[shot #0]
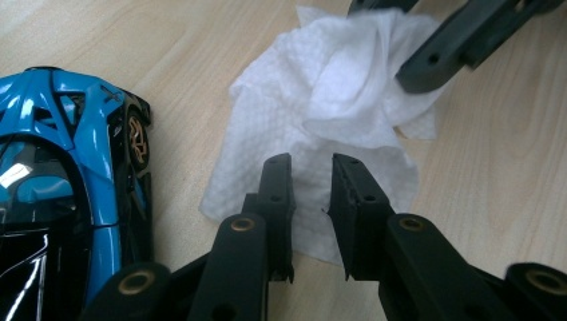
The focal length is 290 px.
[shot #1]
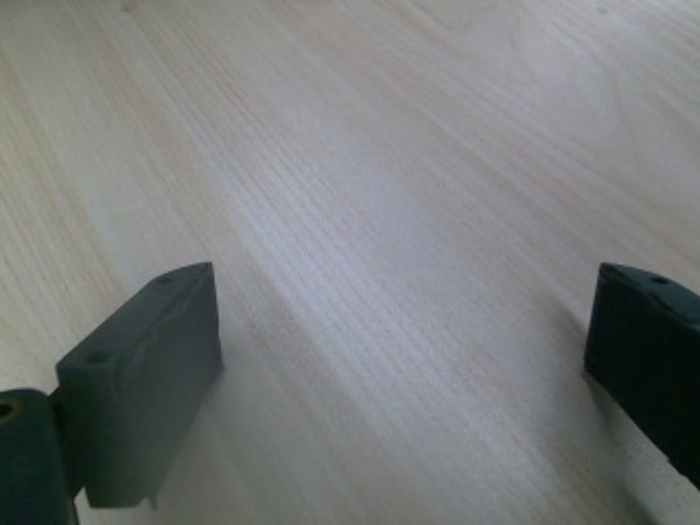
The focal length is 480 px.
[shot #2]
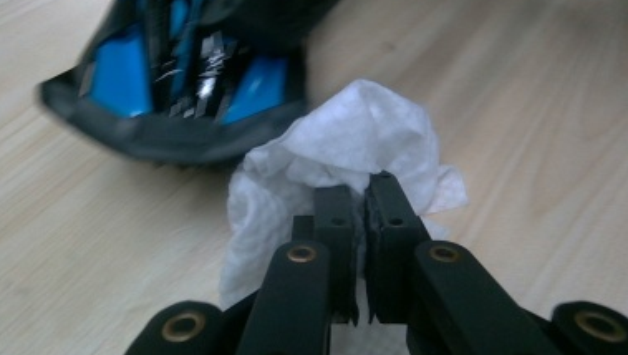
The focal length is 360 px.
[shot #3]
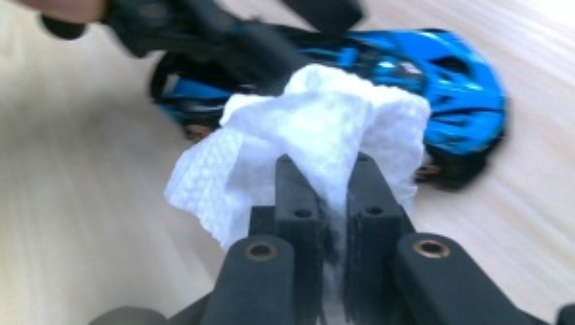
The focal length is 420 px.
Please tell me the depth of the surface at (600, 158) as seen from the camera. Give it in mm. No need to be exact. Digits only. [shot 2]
131
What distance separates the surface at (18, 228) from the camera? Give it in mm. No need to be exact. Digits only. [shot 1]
121
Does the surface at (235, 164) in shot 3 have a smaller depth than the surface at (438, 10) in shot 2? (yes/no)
yes
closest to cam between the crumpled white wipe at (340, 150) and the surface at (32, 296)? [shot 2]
crumpled white wipe at (340, 150)
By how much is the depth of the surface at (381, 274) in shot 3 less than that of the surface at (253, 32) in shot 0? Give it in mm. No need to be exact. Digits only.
67
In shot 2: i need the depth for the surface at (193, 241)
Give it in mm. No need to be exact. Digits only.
111
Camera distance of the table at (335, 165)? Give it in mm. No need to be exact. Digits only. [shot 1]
128
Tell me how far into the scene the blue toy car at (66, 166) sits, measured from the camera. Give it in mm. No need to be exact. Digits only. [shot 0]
86
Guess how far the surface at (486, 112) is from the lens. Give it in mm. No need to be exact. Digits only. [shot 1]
136
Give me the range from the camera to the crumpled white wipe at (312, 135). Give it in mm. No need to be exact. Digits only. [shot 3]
84
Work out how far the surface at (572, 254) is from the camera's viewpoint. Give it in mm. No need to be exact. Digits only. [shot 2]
117
